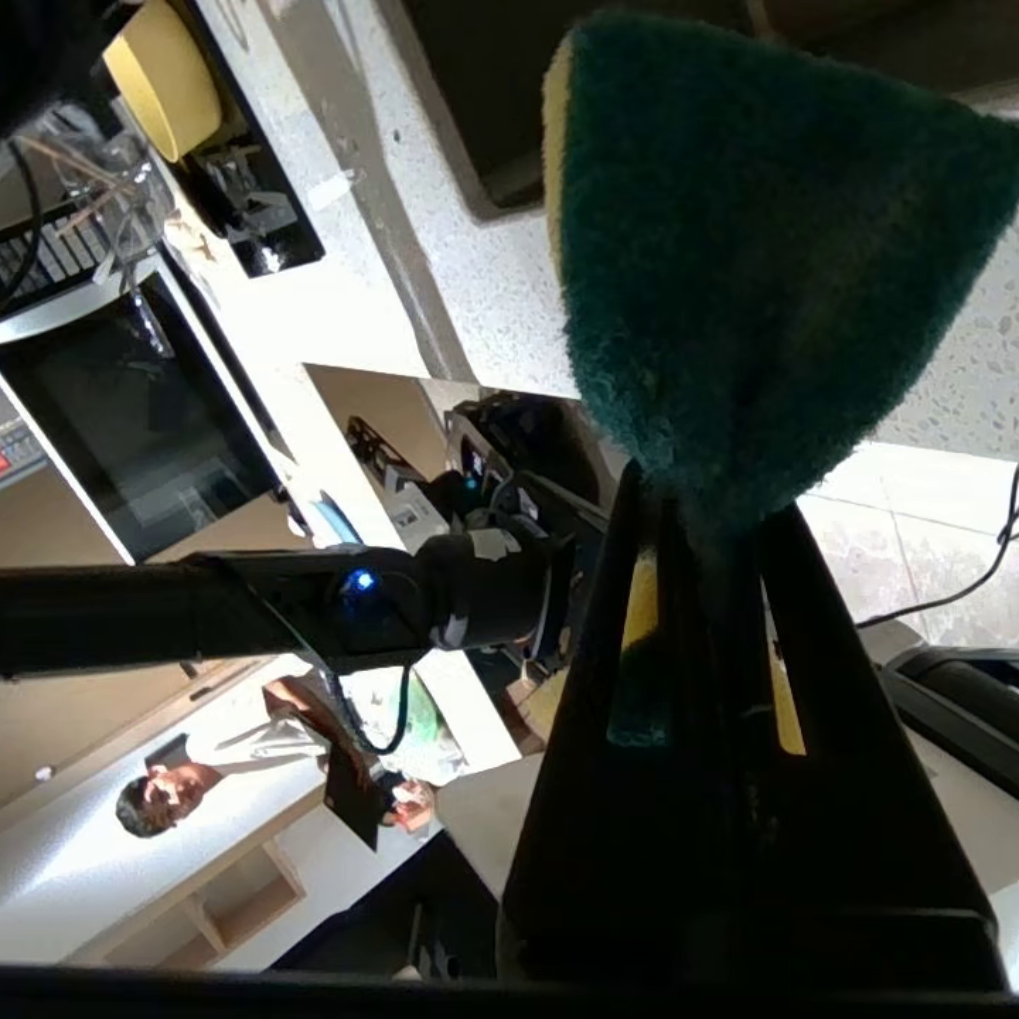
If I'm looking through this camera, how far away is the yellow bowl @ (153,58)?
approx. 64.8 cm
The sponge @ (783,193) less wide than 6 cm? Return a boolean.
true
